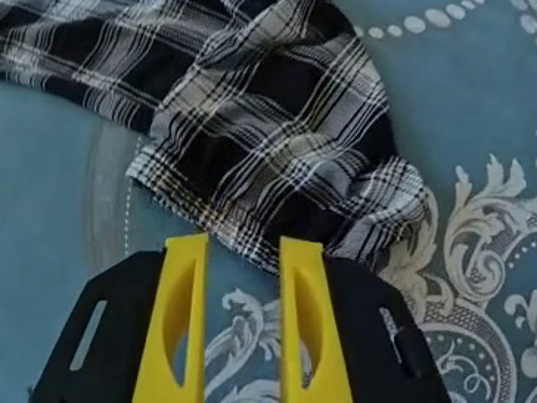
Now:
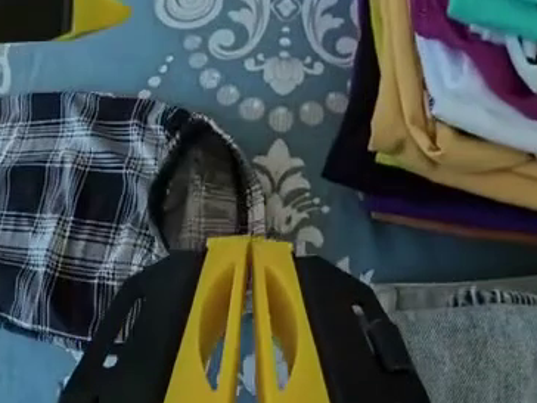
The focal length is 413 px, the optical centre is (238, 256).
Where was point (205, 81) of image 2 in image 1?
[525, 25]
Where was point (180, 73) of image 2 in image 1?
[503, 5]
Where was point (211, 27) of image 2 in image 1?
out of view
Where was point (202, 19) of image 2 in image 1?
out of view
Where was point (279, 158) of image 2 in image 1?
out of view
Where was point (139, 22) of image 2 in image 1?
out of view
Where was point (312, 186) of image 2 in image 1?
out of view
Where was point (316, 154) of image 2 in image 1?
out of view
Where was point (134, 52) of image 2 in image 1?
out of view
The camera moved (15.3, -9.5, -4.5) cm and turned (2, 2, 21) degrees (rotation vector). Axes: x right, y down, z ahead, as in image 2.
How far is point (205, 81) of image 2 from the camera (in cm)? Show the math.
Match in image 1: (525, 25)
Lens distortion: too large to triangulate
Depth ≈ 28.9 cm
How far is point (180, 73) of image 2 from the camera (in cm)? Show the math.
Match in image 1: (503, 5)
Lens distortion: too large to triangulate
Depth ≈ 29.3 cm
